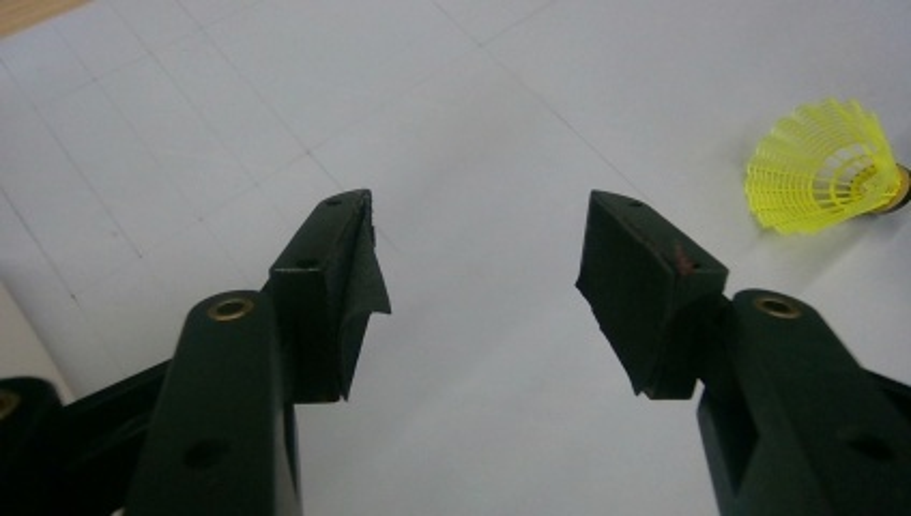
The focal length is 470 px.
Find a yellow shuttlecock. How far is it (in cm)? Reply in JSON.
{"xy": [826, 177], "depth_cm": 24.9}
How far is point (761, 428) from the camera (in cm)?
6.1
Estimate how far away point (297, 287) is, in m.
0.078
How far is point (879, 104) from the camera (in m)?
0.290
